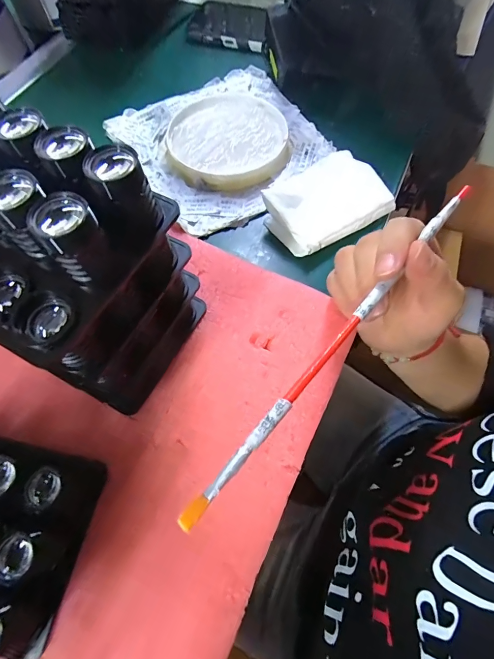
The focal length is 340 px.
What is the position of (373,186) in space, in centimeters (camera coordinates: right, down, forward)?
(11.2, -12.7, 29.9)

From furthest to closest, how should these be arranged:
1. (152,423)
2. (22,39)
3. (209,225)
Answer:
(22,39) > (209,225) > (152,423)

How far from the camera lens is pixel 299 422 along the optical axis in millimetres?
226

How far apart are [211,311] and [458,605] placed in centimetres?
23.0

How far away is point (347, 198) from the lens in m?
0.297

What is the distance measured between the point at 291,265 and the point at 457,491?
0.736 feet

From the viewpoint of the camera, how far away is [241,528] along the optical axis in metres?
0.200

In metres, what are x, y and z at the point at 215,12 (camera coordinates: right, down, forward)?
(-0.043, -0.436, 0.464)

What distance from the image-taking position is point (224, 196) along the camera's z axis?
31.6cm

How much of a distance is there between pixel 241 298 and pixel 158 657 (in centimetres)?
22.1

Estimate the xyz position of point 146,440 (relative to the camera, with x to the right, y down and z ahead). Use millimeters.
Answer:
(-67, 74, 224)

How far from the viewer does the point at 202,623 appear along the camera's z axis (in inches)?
7.27

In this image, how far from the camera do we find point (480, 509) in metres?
0.230

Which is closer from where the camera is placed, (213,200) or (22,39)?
(213,200)

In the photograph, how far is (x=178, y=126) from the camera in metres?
0.344

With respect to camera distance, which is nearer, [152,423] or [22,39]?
[152,423]

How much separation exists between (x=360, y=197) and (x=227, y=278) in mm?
142

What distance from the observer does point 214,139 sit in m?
0.334

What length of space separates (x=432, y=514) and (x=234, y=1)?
2.123 ft

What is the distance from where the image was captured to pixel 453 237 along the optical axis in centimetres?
90.5

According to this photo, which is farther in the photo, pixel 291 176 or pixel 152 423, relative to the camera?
pixel 291 176

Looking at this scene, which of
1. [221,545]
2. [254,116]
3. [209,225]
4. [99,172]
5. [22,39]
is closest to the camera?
[99,172]

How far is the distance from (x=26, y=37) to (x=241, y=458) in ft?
1.994
